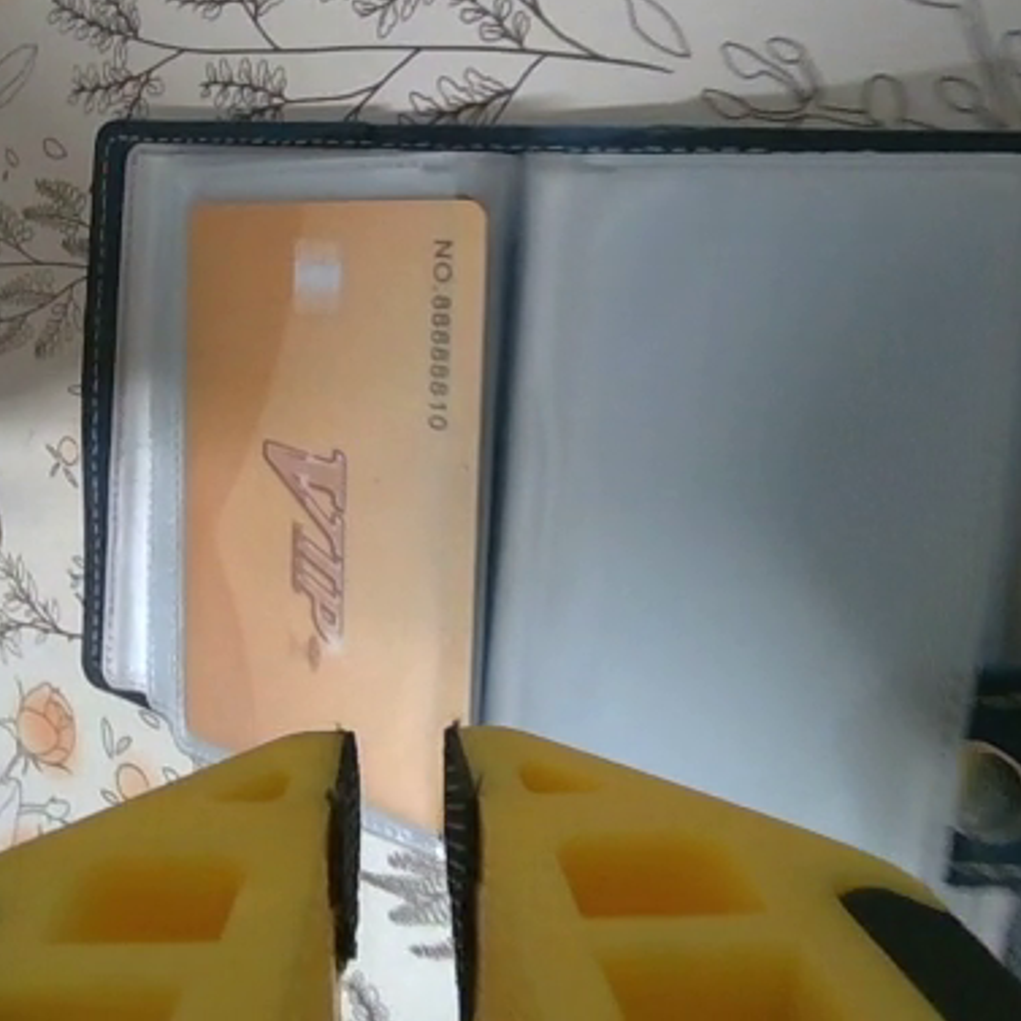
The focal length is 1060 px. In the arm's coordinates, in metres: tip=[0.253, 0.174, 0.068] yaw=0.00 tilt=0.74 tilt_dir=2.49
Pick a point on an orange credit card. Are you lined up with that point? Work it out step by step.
Orange credit card: at (337, 312)
Going straight down, the gripper lands at: (607, 658)
Gap right in the image ≈ -0.039 m
Gap up in the image ≈ 0.043 m
Image right, in the arm's axes = (cos(yaw), sin(yaw)) = (cos(0.00), sin(0.00)) = (1.000, 0.000)
Image up, in the arm's axes = (-sin(yaw), cos(yaw)) = (0.000, 1.000)
Move = gap right * image right + gap up * image up = -0.039 * (1.000, 0.000) + 0.043 * (0.000, 1.000) = (-0.039, 0.043) m
Goal = tip + move = (0.253, 0.174) + (-0.039, 0.043) = (0.214, 0.217) m
Length of the move = sqrt((-0.039)^2 + 0.043^2) = 0.058 m
Lined up (within 0.02 m)? 0.058 >= 0.02, so no
